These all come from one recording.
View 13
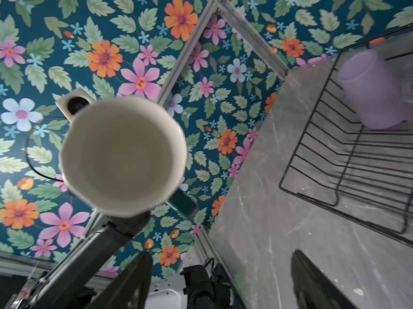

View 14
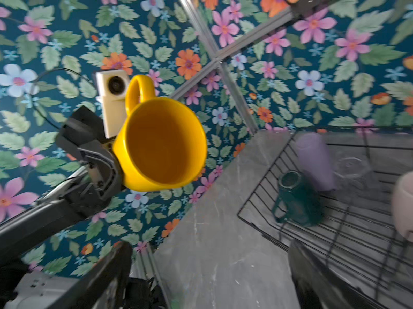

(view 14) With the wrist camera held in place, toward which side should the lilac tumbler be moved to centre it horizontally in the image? left
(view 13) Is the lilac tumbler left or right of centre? right
